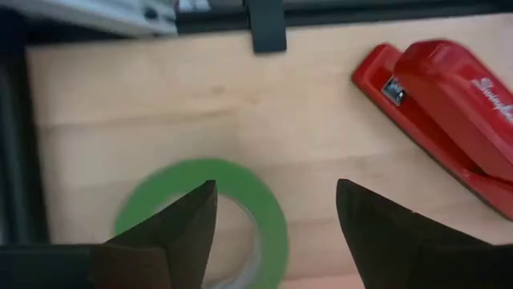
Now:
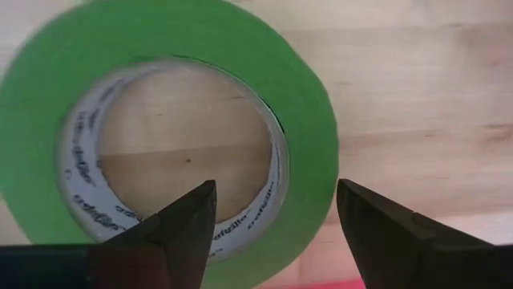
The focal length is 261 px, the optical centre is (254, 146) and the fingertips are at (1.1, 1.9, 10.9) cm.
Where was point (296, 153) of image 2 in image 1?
[264, 233]
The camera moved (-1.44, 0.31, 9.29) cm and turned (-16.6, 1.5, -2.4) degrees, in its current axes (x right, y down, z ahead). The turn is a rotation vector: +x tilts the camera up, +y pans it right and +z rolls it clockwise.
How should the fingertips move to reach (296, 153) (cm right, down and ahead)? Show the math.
In image 1: (264, 233)
Lens distortion: small
With the camera's turn undone = (264, 233) rotated by (16.6, -1.5, 2.4) degrees = (255, 155)
Shift in x = 255 - 296 = -41 px
Pixels from centre = 255 - 254 = 1 px
Depth = (focal length * move right - pixels from centre * move ahead) / shift = (261 * (-1.44) - 1 * 9.29) / (-41) = (-375.84 - 9.29) / (-41) = -385.13 / (-41) = 9.4 cm
Right of the camera = (x - centre x) * depth / focal length = (296 - 254) * 9.4 / 261 = 1.5 cm
Down from the camera = (y - centre y) * depth / focal length = (153 - 146) * 9.4 / 261 = 0.3 cm
From the fingertips = (right, down, depth) - fingertips = (1.5, 0.3, 9.4) - (1.1, 1.9, 10.9) = (0.4, -1.6, -1.5) cm
Is that point where the fingertips would close? no
